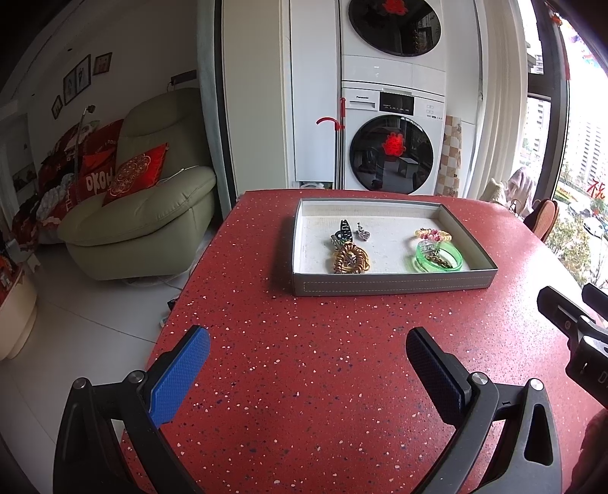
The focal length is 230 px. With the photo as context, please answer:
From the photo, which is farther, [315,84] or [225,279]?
[315,84]

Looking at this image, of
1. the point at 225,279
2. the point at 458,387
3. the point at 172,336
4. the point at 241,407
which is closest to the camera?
the point at 458,387

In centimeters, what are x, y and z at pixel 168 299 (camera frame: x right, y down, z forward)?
(-68.5, 19.5, 101.0)

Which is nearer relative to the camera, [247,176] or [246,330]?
[246,330]

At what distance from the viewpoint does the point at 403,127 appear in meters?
1.056

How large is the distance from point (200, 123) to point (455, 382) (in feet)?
5.105

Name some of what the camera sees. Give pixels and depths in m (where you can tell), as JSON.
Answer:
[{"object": "green bangle", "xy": [439, 258]}, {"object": "green armchair", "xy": [141, 213], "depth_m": 0.782}, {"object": "red speckled table", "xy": [304, 380], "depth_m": 0.198}, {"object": "pink-and-yellow coil tie", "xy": [433, 234]}, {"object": "small silver charm", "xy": [363, 233], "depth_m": 0.373}, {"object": "brown coil tie", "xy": [350, 259]}]

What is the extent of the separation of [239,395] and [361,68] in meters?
1.357

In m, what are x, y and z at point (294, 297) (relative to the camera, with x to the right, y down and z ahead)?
(-0.014, 0.046, 0.283)

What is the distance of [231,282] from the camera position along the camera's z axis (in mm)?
310

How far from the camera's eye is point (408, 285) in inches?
10.52

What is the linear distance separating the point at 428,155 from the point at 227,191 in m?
1.138

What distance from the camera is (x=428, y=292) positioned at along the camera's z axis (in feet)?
0.909

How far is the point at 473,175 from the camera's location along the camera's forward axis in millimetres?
1058

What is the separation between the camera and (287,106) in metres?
1.030

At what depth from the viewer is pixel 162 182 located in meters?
0.910

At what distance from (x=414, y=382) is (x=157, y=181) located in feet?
4.659

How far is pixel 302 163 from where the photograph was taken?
1296 mm
